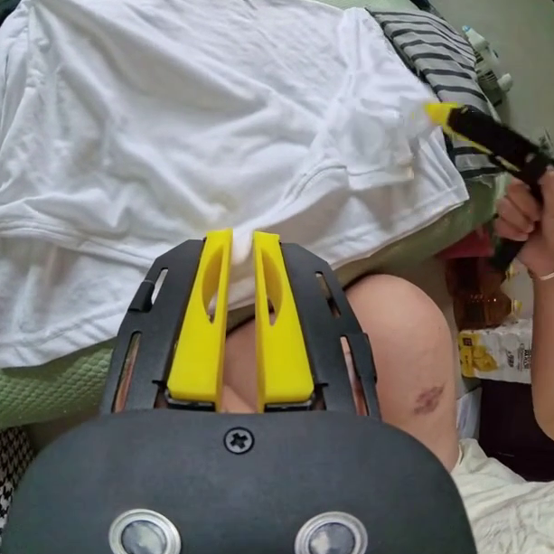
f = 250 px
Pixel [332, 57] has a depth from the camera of 254 millimetres.
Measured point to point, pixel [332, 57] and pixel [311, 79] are 75 millimetres apart.
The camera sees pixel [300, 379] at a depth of 71 millimetres.
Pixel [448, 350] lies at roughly 230 millimetres from the camera.
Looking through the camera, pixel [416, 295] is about 244 millimetres away.
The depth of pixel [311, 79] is 236 millimetres.
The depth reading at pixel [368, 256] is 248 millimetres.
